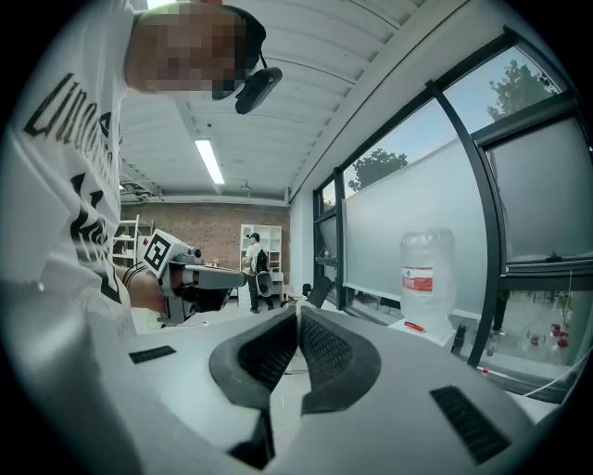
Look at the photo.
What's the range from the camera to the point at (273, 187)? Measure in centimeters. Roughly 340.9 cm
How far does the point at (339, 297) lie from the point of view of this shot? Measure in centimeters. Roughly 191.6 cm
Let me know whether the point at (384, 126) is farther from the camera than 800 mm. Yes
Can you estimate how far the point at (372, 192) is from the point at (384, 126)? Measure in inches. Roughly 30.5 in
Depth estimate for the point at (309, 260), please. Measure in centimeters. Roughly 285.9 cm
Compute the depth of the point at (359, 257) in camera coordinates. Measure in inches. Roughly 66.6 in
